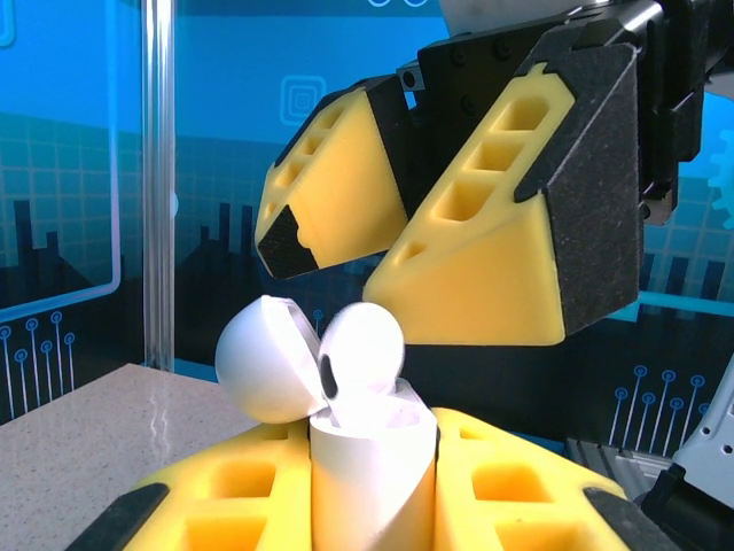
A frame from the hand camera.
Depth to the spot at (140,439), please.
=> It's about 58.3 centimetres away.
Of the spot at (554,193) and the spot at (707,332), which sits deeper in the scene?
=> The spot at (707,332) is further away.
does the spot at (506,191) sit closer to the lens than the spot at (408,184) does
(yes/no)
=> Yes.
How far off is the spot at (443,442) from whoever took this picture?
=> Roughly 7.3 centimetres.
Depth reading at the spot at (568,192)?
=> Close to 8.0 centimetres.
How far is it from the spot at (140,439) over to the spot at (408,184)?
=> My estimate is 58.0 centimetres.
